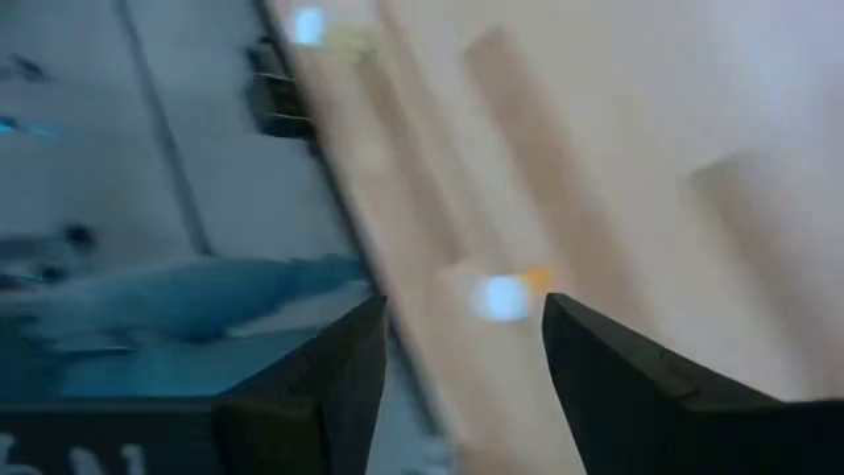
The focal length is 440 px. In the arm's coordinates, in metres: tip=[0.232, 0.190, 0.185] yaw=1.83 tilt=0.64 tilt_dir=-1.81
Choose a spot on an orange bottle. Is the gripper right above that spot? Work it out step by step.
Orange bottle: pixel (508, 293)
Spot straight below the gripper: (614, 249)
Error right in the picture ≈ -0.047 m
Error up in the picture ≈ -0.024 m
Picture right, in the arm's axes = (cos(yaw), sin(yaw)) = (cos(1.83), sin(1.83)) = (-0.256, 0.967)
Picture up, in the arm's axes = (-sin(yaw), cos(yaw)) = (-0.967, -0.256)
Move = error right × picture right + error up × picture up = -0.047 × (-0.256, 0.967) + (-0.024) × (-0.967, -0.256) = (0.035, -0.039) m
New position = tip + move = (0.232, 0.190) + (0.035, -0.039) = (0.267, 0.151) m
Distance to move = √(0.035² + (-0.039)²) = 0.052 m
Lined up (within 0.02 m)? 0.052 ≥ 0.02, so no
